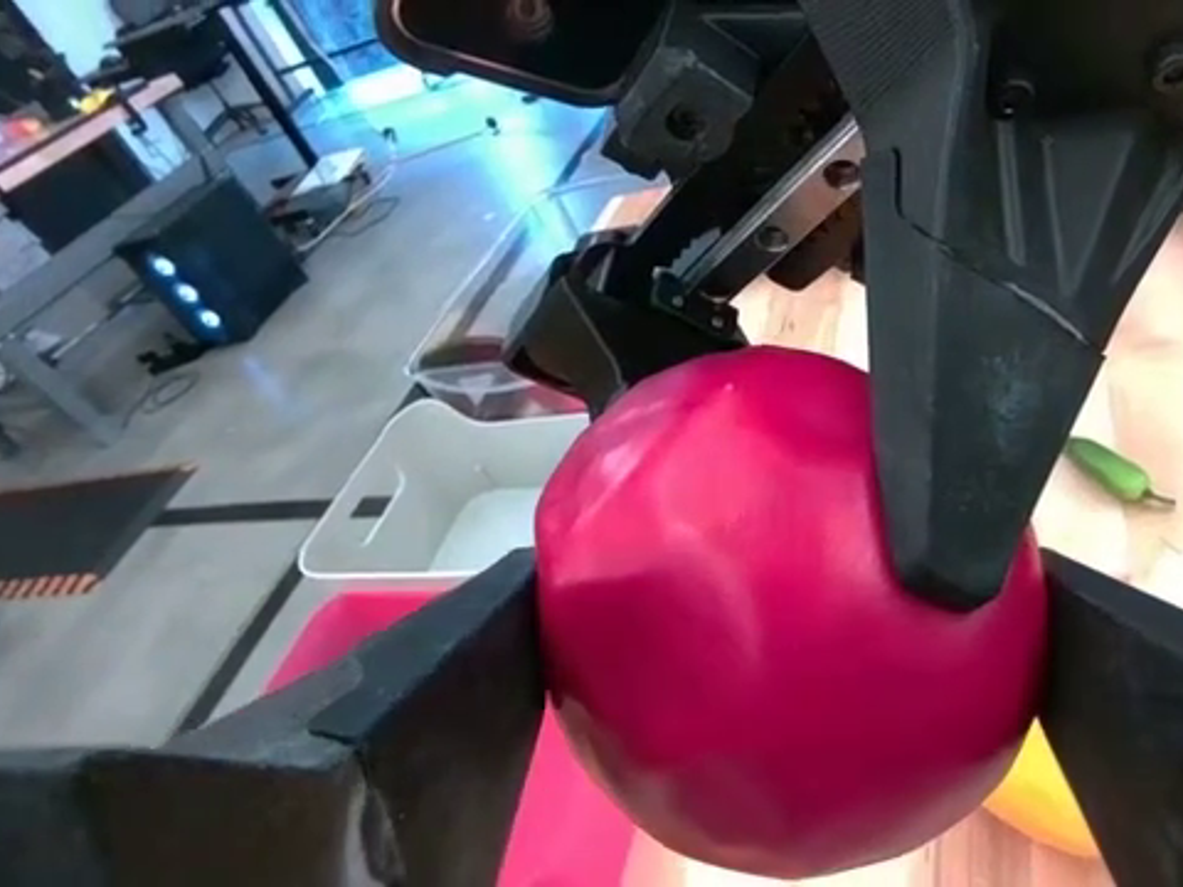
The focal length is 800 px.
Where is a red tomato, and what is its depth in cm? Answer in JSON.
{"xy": [792, 705], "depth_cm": 8.0}
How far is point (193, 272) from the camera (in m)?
3.141
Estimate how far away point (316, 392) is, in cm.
271.1
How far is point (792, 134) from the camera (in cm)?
14.0
